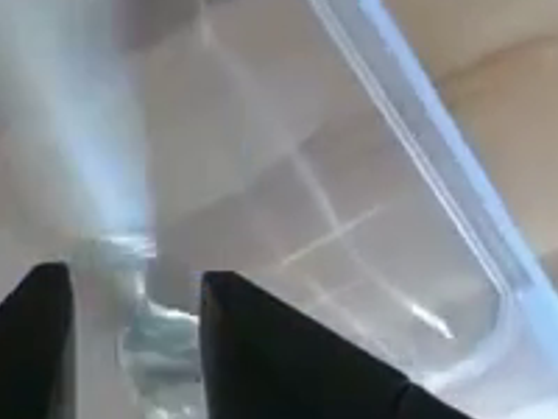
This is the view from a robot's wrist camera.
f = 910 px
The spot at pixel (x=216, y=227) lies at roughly 17 centimeters from the camera.
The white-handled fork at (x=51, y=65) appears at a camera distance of 15 centimeters.
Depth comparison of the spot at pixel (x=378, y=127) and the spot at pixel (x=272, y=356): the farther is the spot at pixel (x=378, y=127).
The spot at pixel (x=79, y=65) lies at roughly 15 centimeters from the camera.
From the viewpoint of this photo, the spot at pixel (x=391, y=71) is 16 centimeters away.
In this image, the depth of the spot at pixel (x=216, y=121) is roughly 16 centimeters.
